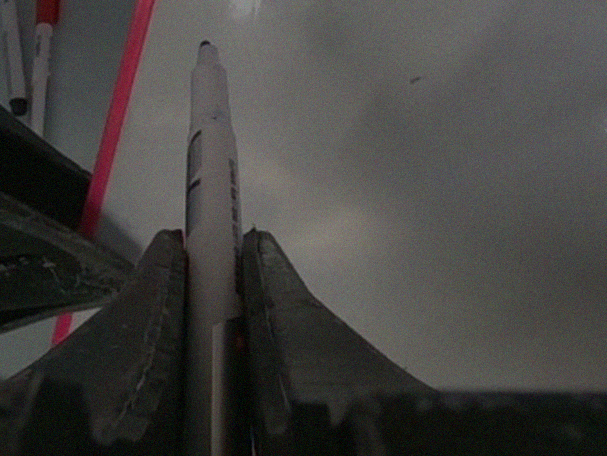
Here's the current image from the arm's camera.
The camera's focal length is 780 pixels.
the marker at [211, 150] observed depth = 14.7 centimeters.
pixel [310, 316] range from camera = 10.2 centimeters.
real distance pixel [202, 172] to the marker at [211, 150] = 0.6 centimeters.
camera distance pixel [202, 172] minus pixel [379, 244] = -11.0 centimeters.
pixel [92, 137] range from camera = 43.4 centimeters.
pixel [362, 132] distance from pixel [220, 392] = 14.7 centimeters.
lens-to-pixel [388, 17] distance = 22.5 centimeters.
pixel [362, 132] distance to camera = 24.0 centimeters.
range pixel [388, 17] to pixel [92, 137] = 25.5 centimeters.
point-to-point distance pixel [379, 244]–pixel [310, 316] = 15.3 centimeters.
